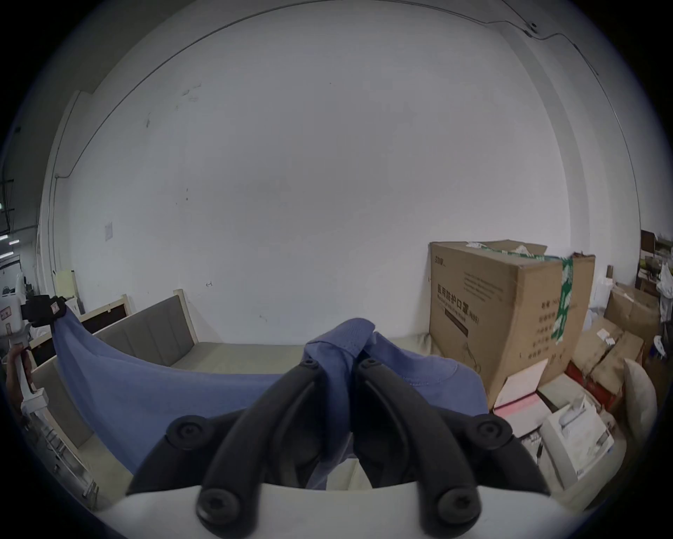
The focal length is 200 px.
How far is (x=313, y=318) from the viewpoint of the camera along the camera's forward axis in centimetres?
103.5

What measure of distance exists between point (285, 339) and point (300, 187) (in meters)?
0.820

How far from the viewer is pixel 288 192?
2.992ft

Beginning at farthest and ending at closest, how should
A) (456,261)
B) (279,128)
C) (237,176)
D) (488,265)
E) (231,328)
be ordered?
(231,328), (237,176), (279,128), (456,261), (488,265)

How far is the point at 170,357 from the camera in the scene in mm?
823

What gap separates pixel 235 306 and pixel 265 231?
47.4 centimetres

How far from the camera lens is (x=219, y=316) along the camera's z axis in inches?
42.12

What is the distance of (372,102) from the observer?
0.779 metres

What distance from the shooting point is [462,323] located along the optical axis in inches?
24.66

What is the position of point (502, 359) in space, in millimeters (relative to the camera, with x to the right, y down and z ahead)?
(454, 244, 382)

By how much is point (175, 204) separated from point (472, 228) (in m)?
1.752

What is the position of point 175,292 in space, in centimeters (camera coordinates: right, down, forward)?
(-104.7, 14.8, 101.2)

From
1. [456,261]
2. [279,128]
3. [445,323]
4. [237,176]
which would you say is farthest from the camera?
[237,176]

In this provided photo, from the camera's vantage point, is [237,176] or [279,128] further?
[237,176]

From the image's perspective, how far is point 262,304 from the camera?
40.76 inches

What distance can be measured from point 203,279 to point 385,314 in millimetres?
1075

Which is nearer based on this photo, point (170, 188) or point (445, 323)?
point (445, 323)

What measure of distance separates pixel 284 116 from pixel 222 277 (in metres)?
0.949

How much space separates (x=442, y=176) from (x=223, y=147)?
1.199 metres

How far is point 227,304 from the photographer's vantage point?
3.447 feet

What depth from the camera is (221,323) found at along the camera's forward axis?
3.539 feet

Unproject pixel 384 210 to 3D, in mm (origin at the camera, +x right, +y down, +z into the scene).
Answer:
(230, -285, 904)

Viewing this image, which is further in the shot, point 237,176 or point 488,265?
point 237,176
